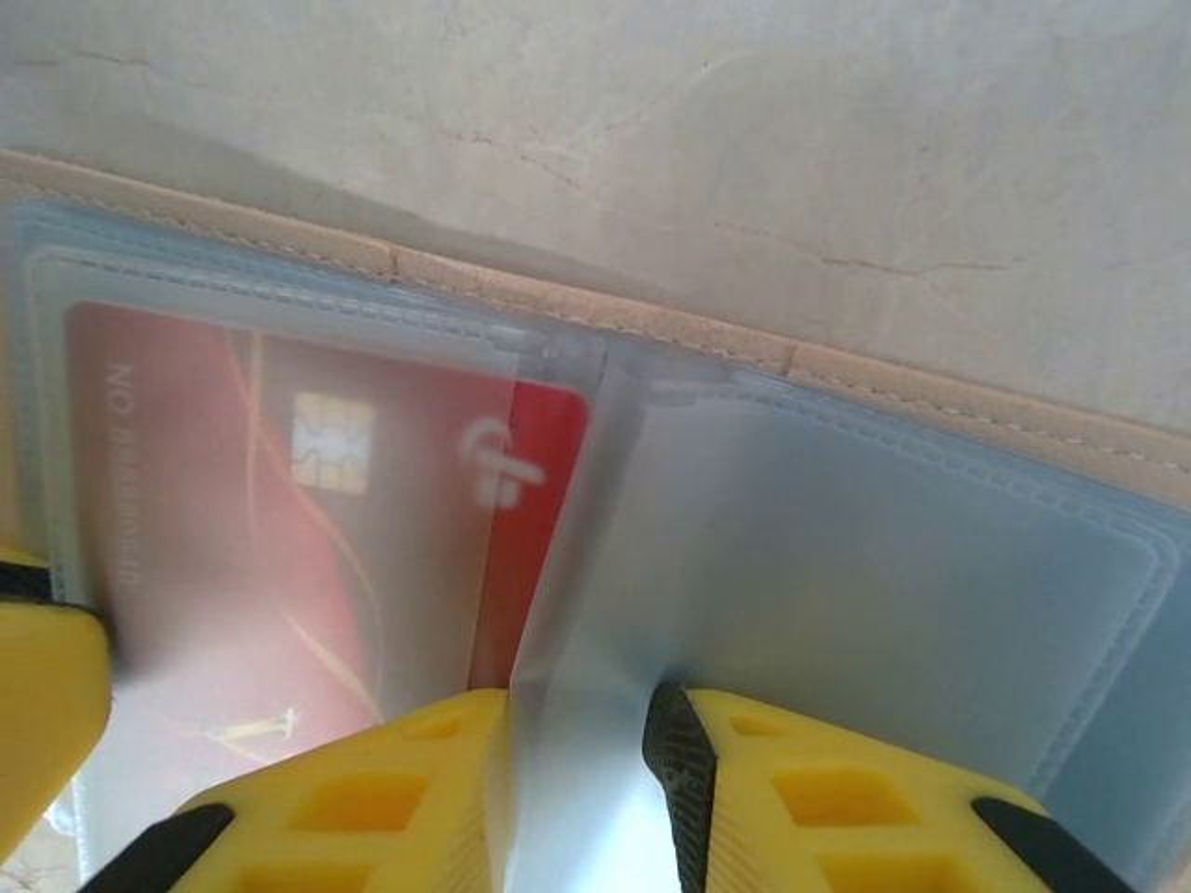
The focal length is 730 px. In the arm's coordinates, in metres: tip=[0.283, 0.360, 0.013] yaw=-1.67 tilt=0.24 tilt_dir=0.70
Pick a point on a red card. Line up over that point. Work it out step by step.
Red card: pixel (317, 521)
Spot straight below the gripper: (598, 724)
Error right in the picture ≈ -0.032 m
Error up in the picture ≈ 0.028 m
Picture right, in the arm's axes = (cos(yaw), sin(yaw)) = (cos(-1.67), sin(-1.67)) = (-0.099, -0.995)
Picture up, in the arm's axes = (-sin(yaw), cos(yaw)) = (0.995, -0.099)
Move = error right * picture right + error up * picture up = -0.032 * (-0.099, -0.995) + 0.028 * (0.995, -0.099) = (0.031, 0.029) m
New position = tip + move = (0.283, 0.360) + (0.031, 0.029) = (0.314, 0.389) m
Length of the move = sqrt(0.031^2 + 0.029^2) = 0.042 m
Lined up already (within 0.02 m)? 0.042 >= 0.02, so no
